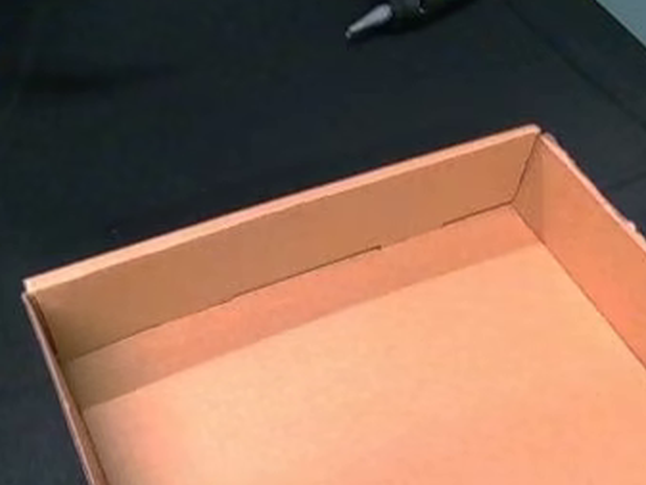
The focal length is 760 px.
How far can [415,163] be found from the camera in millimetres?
283

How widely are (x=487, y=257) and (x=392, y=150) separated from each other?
0.071 m

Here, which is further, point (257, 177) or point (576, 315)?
point (257, 177)

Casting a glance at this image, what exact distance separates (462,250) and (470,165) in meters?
0.035

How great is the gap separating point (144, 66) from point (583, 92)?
0.215 m

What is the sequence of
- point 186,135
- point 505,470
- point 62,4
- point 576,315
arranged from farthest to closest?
point 62,4 → point 186,135 → point 576,315 → point 505,470

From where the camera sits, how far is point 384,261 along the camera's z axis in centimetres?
30.1

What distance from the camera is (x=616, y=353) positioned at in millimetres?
284

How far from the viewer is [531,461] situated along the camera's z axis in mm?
251

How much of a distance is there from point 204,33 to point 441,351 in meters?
0.208

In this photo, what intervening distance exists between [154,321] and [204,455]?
2.11 inches

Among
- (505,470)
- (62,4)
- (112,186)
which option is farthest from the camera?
(62,4)

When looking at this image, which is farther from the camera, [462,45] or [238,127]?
[462,45]

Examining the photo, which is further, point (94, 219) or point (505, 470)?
point (94, 219)

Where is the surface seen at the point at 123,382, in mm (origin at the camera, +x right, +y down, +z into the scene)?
(-68, 48, 255)

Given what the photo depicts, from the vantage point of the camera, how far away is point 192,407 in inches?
9.92

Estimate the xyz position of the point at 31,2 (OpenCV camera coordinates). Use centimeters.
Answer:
(-14.6, -12.0, 38.8)

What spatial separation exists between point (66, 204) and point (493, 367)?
180 millimetres

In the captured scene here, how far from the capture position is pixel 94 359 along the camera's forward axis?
25.9 centimetres

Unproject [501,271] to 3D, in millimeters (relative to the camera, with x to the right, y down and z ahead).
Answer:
(72, 12, 304)

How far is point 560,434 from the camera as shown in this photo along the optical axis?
0.849ft

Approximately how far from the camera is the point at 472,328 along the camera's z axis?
28.4 centimetres

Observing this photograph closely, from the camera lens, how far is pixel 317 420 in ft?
0.832
